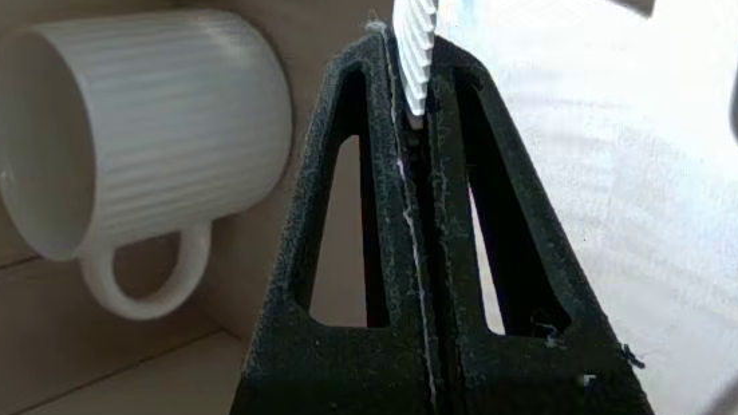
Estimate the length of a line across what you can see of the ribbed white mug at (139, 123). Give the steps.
Actual span ≈ 12.6 cm
Edges: (129, 15), (158, 317)
Span in pixels = √((158 - 129)² + (317 - 15)²) = 303 px
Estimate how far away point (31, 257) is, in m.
0.394
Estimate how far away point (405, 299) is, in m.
0.088
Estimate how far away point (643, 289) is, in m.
0.266
